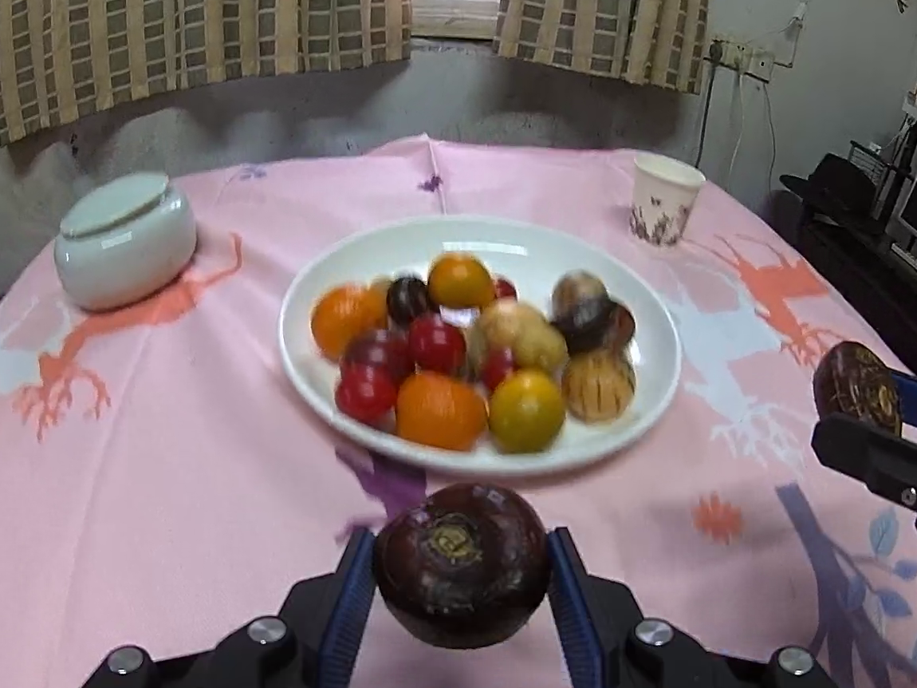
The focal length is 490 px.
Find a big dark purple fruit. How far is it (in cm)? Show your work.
Position in the image: (460, 563)
Edge pixels: (395, 615), (540, 521)
Apparent size = √((540 - 395)² + (615 - 521)²) = 173 px
Physical size ≈ 4.0 cm
Depth = focal length · physical size / apparent size = 490 · 4.0 / 173 = 11.3 cm
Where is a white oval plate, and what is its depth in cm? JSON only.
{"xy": [531, 254], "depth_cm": 37.8}
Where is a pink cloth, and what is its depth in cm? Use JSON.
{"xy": [120, 477], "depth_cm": 22.7}
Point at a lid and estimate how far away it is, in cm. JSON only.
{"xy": [128, 196], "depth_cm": 30.7}
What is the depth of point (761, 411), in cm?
29.6
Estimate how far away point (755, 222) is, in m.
0.51
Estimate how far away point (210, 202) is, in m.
0.45
